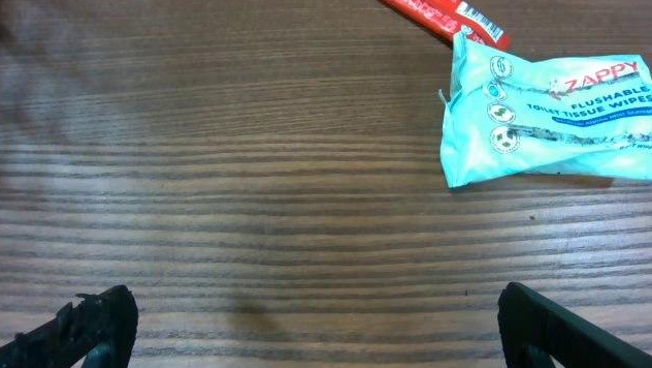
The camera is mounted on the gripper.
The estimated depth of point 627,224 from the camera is 7in.
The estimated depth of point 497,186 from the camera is 7in.
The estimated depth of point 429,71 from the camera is 8in.
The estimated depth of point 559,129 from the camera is 7in.
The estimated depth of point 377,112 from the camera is 8in.
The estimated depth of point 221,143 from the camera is 7in.
